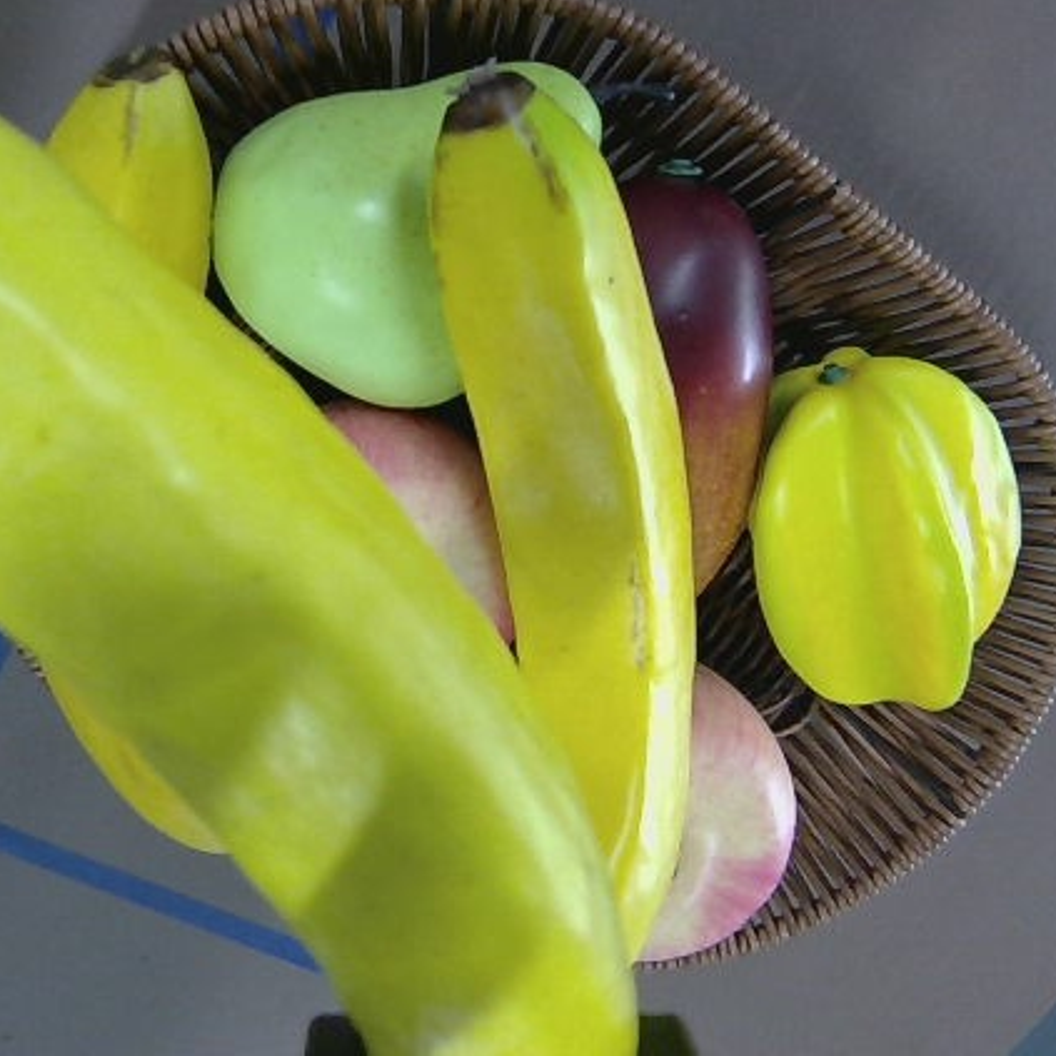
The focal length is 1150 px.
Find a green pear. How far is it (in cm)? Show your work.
Location: (320, 213)
Edge pixels: (335, 384), (340, 92)
Size in the image = sqrt((340 - 335)**2 + (384 - 92)**2) = 292 px
True size ~ 6.2 cm
Depth = focal length * true size / size in the image = 1150 * 6.2 / 292 = 24.4 cm
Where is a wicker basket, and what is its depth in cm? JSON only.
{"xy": [889, 780], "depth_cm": 35.2}
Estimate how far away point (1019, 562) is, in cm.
32.2
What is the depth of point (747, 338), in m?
0.27
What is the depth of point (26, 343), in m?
0.11
